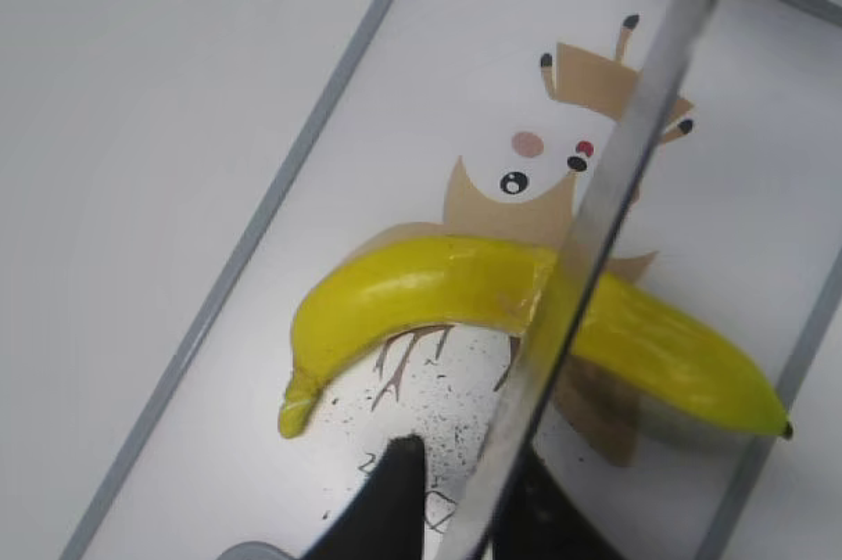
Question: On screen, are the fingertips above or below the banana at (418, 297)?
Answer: below

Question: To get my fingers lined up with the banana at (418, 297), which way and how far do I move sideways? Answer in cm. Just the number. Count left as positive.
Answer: 1.4

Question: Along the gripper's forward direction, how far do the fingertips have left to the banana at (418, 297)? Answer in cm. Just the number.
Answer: 13.1

